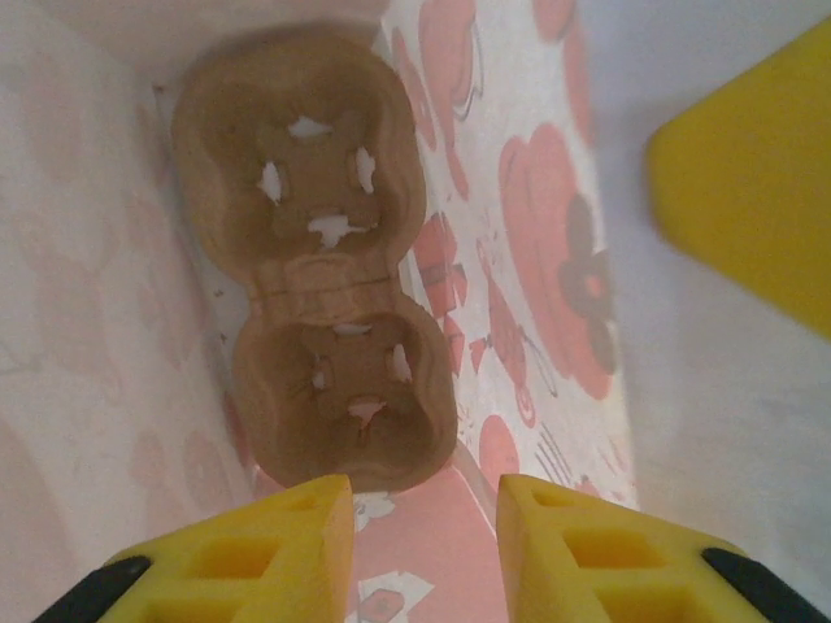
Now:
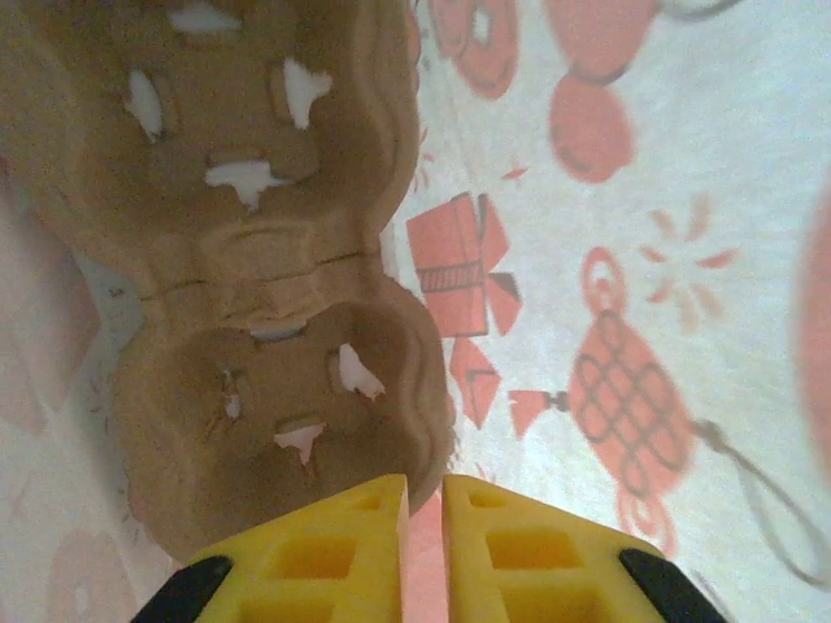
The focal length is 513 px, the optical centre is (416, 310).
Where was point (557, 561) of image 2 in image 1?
on the gripper
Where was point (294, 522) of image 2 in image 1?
on the gripper
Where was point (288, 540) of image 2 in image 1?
on the gripper
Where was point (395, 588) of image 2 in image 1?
on the gripper
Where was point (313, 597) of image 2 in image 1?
on the gripper
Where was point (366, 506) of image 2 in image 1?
on the gripper
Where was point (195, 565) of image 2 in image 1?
on the gripper
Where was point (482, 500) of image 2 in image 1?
on the gripper
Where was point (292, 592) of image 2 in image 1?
on the gripper
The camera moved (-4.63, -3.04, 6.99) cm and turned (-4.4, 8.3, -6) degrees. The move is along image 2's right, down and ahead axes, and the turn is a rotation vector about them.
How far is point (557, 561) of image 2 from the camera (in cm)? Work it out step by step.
Same point in image 1: it moves with the camera, so can't triangulate
Depth ≈ 7.0 cm
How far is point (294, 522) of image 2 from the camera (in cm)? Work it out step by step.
Same point in image 1: it moves with the camera, so can't triangulate
Depth ≈ 7.3 cm
